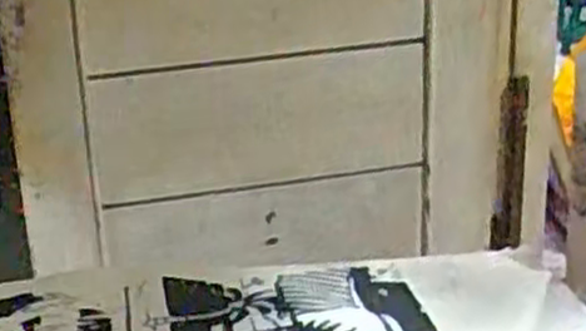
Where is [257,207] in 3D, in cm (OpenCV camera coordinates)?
(-6.5, 7.6, 169.9)

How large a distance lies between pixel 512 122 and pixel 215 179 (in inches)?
23.94

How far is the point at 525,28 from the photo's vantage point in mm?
1793

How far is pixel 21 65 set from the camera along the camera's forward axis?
1.460m

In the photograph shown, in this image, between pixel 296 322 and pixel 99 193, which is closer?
pixel 296 322

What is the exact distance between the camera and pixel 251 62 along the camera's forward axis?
1548 mm

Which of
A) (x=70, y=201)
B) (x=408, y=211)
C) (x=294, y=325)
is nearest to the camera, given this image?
(x=294, y=325)

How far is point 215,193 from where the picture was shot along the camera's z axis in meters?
1.665

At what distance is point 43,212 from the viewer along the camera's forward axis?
157.3 centimetres

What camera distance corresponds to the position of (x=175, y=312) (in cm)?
71.0

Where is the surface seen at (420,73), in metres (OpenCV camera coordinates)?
(0.219, -0.159, 1.645)

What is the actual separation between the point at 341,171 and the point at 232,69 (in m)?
0.310

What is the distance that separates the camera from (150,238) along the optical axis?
171.2 cm

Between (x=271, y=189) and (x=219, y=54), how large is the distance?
0.977 ft

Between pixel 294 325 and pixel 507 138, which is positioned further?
pixel 507 138

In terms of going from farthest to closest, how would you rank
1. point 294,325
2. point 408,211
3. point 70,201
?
point 408,211 → point 70,201 → point 294,325

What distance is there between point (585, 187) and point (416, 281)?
0.166 metres

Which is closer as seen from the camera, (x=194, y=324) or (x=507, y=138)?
(x=194, y=324)

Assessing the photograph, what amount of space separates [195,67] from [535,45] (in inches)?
26.35

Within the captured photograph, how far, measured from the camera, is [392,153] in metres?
1.735

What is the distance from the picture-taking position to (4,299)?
729mm

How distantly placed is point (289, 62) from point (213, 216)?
316 mm

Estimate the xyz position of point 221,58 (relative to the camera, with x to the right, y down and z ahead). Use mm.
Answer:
(-117, -174, 1527)
